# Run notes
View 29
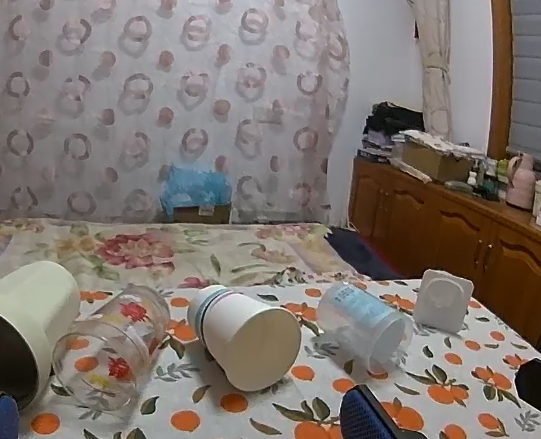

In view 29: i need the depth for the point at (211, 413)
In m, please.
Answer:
Approx. 0.26 metres.
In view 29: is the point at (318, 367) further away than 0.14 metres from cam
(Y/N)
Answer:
Y.
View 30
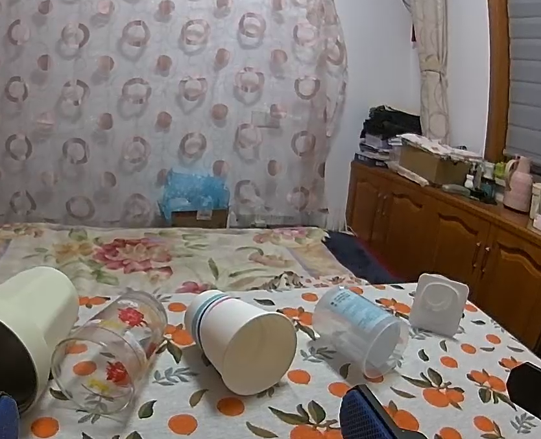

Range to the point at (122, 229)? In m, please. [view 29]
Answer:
Approx. 1.41 metres.
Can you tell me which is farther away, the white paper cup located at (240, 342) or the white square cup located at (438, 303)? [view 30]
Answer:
The white square cup.
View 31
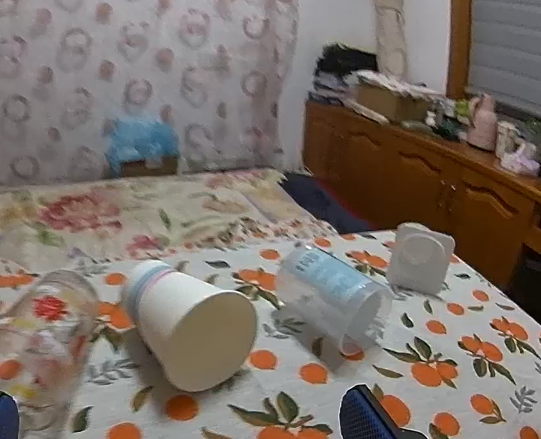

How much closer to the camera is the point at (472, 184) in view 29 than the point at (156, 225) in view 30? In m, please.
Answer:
0.41 metres.
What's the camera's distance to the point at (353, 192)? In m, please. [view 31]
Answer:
Approx. 2.09 metres.
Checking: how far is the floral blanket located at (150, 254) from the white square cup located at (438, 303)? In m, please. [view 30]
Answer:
Approx. 1.03 metres.
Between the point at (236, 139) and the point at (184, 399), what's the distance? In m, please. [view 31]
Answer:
Approx. 2.11 metres.
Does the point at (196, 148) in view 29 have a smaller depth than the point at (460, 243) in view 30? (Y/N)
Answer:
N.
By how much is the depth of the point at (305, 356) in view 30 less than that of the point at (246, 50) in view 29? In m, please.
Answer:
1.75 metres.
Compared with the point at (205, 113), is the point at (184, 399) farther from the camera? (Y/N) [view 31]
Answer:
N.
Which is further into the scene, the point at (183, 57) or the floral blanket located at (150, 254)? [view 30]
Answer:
The point at (183, 57).
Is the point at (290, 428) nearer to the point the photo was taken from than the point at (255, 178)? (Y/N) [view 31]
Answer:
Y.
